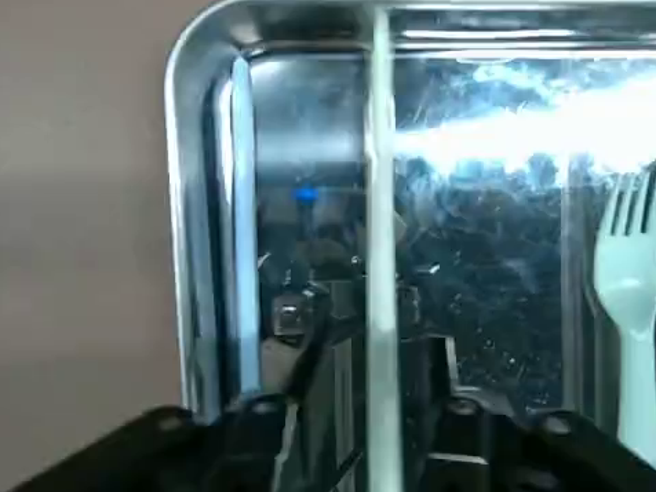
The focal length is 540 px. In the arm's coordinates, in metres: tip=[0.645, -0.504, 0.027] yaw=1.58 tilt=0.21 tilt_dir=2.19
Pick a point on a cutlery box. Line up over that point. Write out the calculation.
Cutlery box: pixel (483, 3)
Going straight down, the gripper lands at: (378, 358)
Offset right in the image ~ 0.034 m
Offset up in the image ~ 0.109 m
Image right, in the arm's axes = (cos(yaw), sin(yaw)) = (cos(1.58), sin(1.58)) = (-0.009, 1.000)
Image up, in the arm's axes = (-sin(yaw), cos(yaw)) = (-1.000, -0.009)
Move = offset right * image right + offset up * image up = 0.034 * (-0.009, 1.000) + 0.109 * (-1.000, -0.009) = (-0.109, 0.033) m
New position = tip + move = (0.645, -0.504) + (-0.109, 0.033) = (0.536, -0.471) m
Distance to move = sqrt((-0.109)**2 + 0.033**2) = 0.114 m
Lined up before the move (within 0.02 m)? 0.114 >= 0.02, so no
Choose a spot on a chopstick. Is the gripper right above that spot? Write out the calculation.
Chopstick: pixel (381, 155)
Going straight down, the gripper lands at: (378, 358)
Offset right in the image ~ 0.003 m
Offset up in the image ~ 0.062 m
Image right, in the arm's axes = (cos(yaw), sin(yaw)) = (cos(1.58), sin(1.58)) = (-0.009, 1.000)
Image up, in the arm's axes = (-sin(yaw), cos(yaw)) = (-1.000, -0.009)
Move = offset right * image right + offset up * image up = 0.003 * (-0.009, 1.000) + 0.062 * (-1.000, -0.009) = (-0.062, 0.002) m
New position = tip + move = (0.645, -0.504) + (-0.062, 0.002) = (0.583, -0.502) m
Distance to move = sqrt((-0.062)**2 + 0.002**2) = 0.062 m
Lined up (within 0.02 m)? 0.062 >= 0.02, so no
